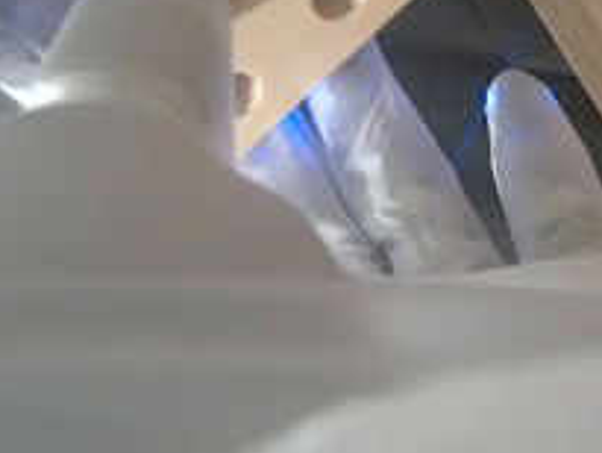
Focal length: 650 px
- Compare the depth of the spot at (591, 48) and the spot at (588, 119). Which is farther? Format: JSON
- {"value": "spot at (588, 119)"}
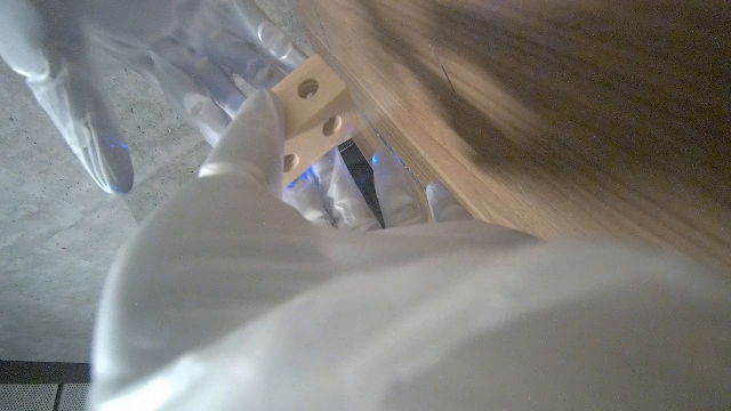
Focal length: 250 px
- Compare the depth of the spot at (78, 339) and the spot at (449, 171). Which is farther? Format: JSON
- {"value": "spot at (78, 339)"}
